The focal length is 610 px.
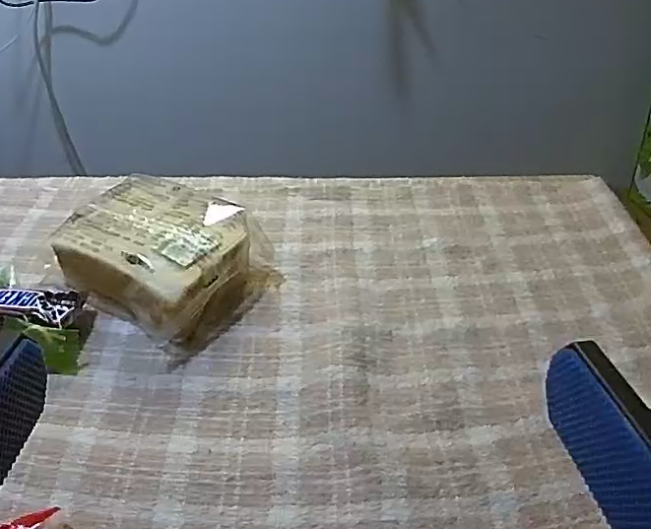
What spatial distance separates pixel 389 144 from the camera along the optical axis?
0.872m

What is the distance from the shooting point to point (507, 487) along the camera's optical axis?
0.250 m

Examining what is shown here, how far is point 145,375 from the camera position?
11.91 inches

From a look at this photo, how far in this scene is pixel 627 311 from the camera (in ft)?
1.117

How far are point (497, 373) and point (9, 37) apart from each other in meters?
0.801

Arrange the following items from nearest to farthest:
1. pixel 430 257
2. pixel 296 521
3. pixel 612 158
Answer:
pixel 296 521, pixel 430 257, pixel 612 158

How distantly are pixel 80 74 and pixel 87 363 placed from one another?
0.626m

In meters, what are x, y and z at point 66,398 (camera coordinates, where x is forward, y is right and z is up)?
(0.284, -0.129, -0.072)

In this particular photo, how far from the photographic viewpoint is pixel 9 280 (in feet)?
1.131

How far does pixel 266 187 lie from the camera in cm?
45.4

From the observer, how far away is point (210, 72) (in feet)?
2.616

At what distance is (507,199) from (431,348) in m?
0.171

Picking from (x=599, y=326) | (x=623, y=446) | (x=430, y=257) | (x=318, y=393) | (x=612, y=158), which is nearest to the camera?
(x=623, y=446)

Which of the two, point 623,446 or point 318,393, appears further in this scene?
point 318,393

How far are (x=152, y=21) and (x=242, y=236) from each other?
0.543 metres

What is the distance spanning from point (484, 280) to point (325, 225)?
11.5cm

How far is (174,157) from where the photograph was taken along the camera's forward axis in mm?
873

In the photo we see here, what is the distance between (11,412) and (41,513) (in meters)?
0.165

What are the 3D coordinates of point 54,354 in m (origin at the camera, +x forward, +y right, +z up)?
(0.296, -0.141, -0.051)

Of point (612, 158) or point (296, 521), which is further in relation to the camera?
point (612, 158)

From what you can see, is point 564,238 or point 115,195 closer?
point 115,195

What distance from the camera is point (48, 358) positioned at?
295mm

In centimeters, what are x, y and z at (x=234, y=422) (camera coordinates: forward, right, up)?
(28.1, -4.2, -7.6)
